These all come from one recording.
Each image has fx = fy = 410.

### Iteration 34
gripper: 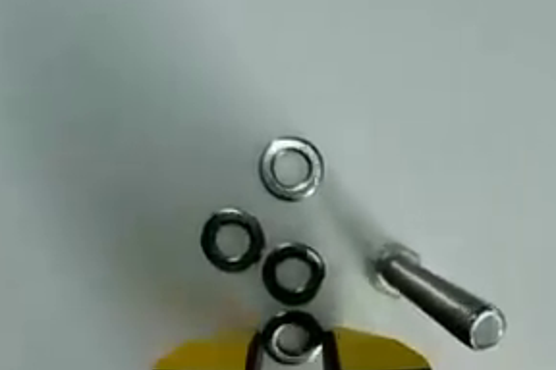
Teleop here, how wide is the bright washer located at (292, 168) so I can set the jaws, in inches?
0.8

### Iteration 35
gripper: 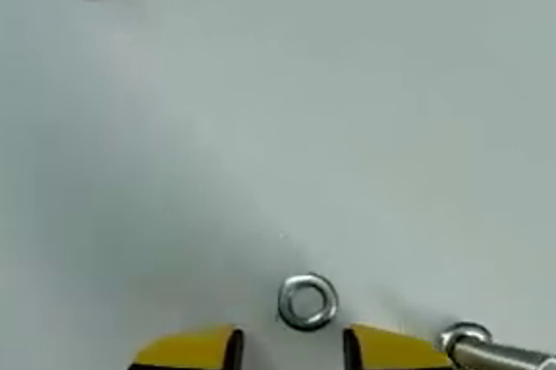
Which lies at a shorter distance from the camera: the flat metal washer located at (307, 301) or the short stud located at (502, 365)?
short stud
